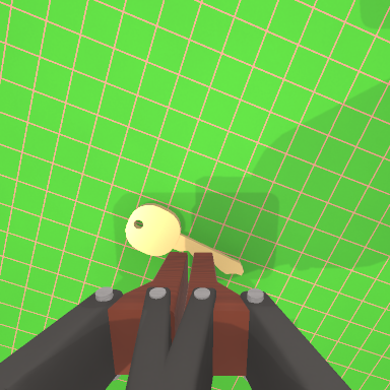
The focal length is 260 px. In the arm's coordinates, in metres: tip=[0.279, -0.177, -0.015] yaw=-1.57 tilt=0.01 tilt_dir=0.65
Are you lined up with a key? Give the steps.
Key: at (169, 237)
Where the gripper would land: (193, 264)
Gap right in the picture ≈ -0.009 m
Gap up in the picture ≈ 0.014 m
Picture right, in the arm's axes = (cos(yaw), sin(yaw)) = (cos(-1.57), sin(-1.57)) = (0.001, -1.000)
Picture up, in the arm's axes = (-sin(yaw), cos(yaw)) = (1.000, 0.001)
Move = gap right × picture right + gap up × picture up = -0.009 × (0.001, -1.000) + 0.014 × (1.000, 0.001) = (0.014, 0.009) m
Goal = tip + move = (0.279, -0.177) + (0.014, 0.009) = (0.293, -0.168) m
Length of the move = √(0.014² + 0.009²) = 0.017 m
Lined up (within 0.02 m)? 0.017 < 0.02, so yes
